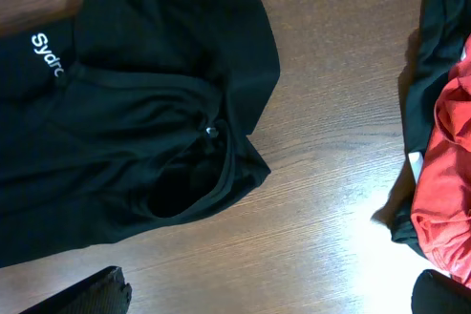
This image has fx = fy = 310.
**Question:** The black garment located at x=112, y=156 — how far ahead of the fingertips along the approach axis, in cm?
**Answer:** Around 19.8 cm to go.

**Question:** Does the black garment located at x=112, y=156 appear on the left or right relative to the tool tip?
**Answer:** My answer: left.

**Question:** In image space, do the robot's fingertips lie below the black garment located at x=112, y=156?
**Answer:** Yes.

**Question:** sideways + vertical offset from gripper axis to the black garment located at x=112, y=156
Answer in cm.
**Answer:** The gripper should go 15.0 cm left and 3.7 cm down.

